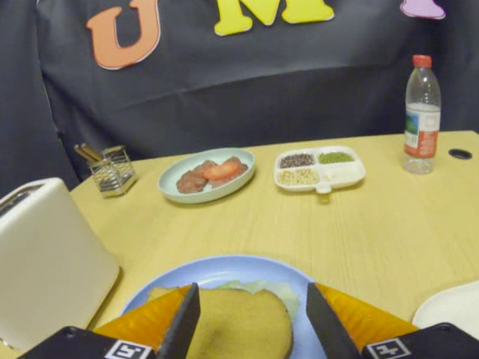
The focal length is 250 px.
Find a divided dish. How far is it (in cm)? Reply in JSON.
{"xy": [319, 168], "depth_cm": 45.7}
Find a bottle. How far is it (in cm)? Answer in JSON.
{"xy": [422, 118], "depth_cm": 34.7}
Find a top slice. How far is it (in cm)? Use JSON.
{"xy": [237, 330], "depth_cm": 16.6}
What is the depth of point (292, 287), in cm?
22.5
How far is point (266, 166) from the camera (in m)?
0.544
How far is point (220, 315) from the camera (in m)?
0.181
